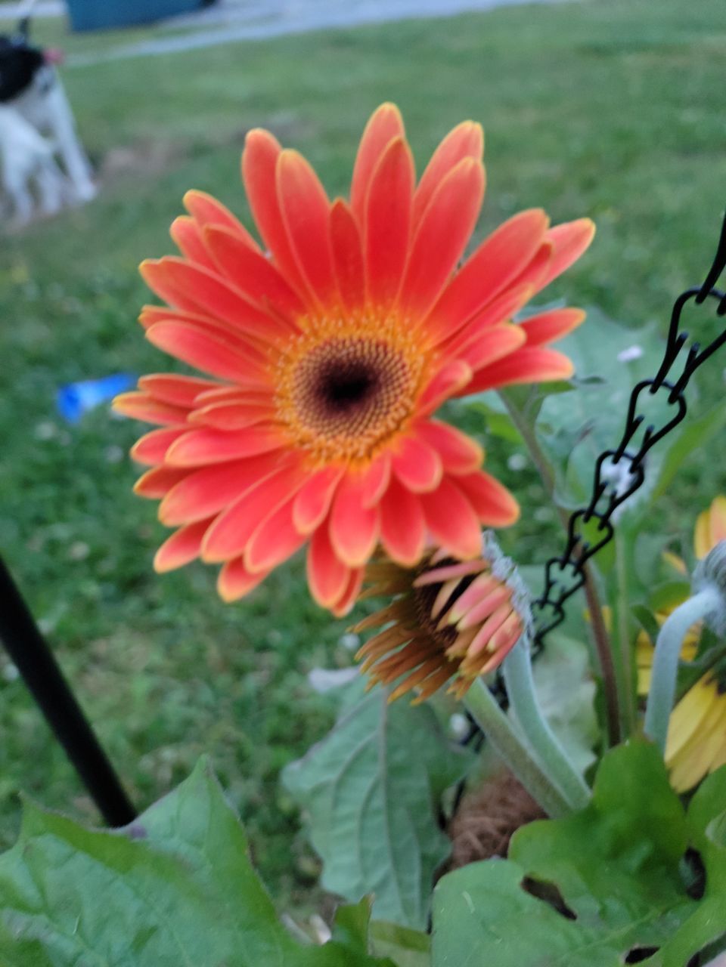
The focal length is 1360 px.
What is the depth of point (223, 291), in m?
0.253
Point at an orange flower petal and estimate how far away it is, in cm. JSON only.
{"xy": [389, 223], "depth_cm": 24.8}
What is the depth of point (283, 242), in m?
0.255
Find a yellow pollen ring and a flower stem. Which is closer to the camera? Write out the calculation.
Yellow pollen ring: pixel (349, 385), depth ≈ 26.8 cm
Flower stem: pixel (588, 581), depth ≈ 33.2 cm
Compare the depths: 26.8 < 33.2
Answer: yellow pollen ring
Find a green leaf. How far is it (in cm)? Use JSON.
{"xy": [380, 804], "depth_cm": 35.7}
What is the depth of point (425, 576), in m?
0.245
